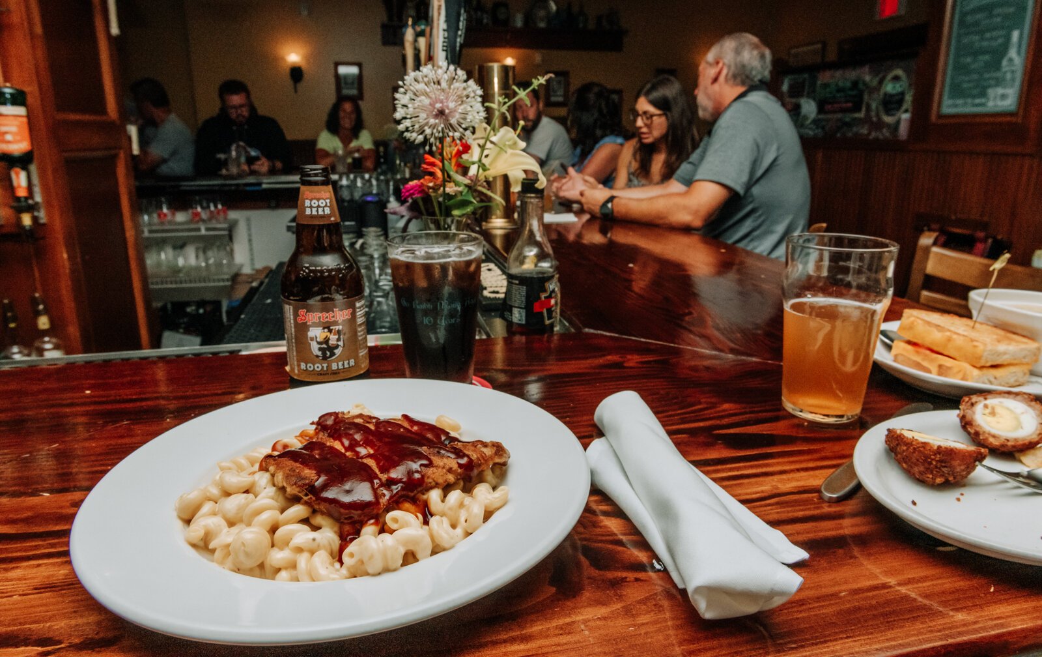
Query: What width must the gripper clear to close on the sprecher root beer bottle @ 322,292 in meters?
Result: About 0.072 m.
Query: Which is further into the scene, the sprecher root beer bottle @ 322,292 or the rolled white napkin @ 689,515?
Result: The sprecher root beer bottle.
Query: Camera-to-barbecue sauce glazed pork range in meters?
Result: About 0.528 m.
